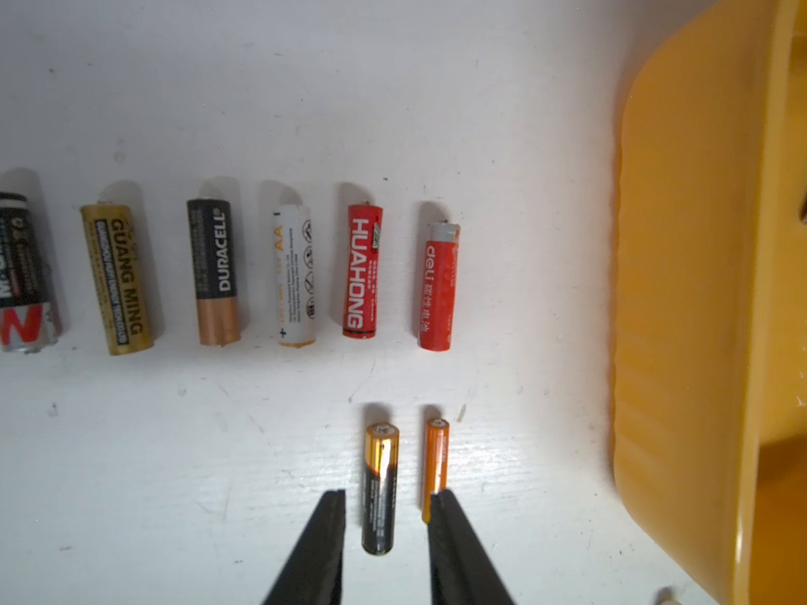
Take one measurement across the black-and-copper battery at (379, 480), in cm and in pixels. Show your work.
Physical span: about 5.1 cm
Edge pixels: (377, 554), (382, 423)
Span in pixels = sqrt((382 - 377)^2 + (554 - 423)^2) = 131 px
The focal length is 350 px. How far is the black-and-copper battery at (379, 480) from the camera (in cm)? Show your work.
Distance from the camera = focal length * physical span / span in pixels = 350 * 5.1 / 131 = 13.6 cm
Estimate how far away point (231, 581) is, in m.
0.15
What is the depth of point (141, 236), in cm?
12.6
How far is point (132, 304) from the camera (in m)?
0.12
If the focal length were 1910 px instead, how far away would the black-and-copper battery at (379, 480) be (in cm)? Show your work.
Distance from the camera = focal length * physical span / span in pixels = 1910 * 5.1 / 131 = 74.4 cm
